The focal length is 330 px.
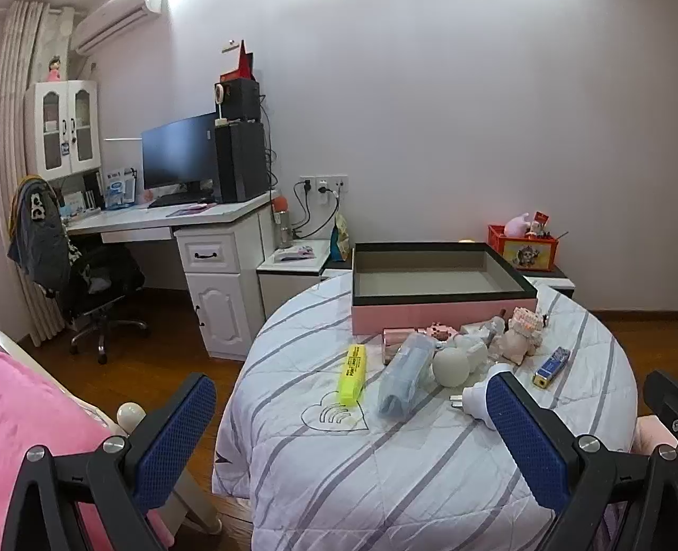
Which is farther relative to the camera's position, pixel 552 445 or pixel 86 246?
pixel 86 246

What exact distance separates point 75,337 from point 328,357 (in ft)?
6.644

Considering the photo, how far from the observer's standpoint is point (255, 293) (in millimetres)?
1463

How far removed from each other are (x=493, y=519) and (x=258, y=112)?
1.700 m

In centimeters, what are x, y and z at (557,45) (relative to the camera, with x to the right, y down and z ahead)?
(113.1, -122.0, 109.2)

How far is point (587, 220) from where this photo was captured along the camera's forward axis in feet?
4.640

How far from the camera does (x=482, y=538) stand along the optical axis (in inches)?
7.24

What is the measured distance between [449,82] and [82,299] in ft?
7.198

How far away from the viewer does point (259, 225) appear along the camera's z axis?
1480 millimetres

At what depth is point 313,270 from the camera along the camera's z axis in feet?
4.663

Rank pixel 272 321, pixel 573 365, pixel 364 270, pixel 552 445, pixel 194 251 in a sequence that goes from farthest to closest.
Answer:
pixel 194 251 > pixel 364 270 > pixel 272 321 > pixel 573 365 > pixel 552 445

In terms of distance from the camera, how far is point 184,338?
66.96 inches

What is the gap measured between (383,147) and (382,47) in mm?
528

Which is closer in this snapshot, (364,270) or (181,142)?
(364,270)

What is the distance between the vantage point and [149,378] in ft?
4.506

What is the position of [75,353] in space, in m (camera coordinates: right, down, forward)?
(-1.655, 0.474, 1.503)

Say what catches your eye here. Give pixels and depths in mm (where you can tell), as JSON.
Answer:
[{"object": "round table", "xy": [409, 467], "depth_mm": 249}, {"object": "yellow highlighter", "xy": [352, 367], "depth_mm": 370}, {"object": "clear plastic case", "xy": [405, 373]}, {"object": "office chair", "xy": [91, 282], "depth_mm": 1410}, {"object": "white desk", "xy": [187, 229], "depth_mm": 1272}, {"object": "white ball", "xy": [452, 367], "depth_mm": 337}]

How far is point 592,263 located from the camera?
1.487 m
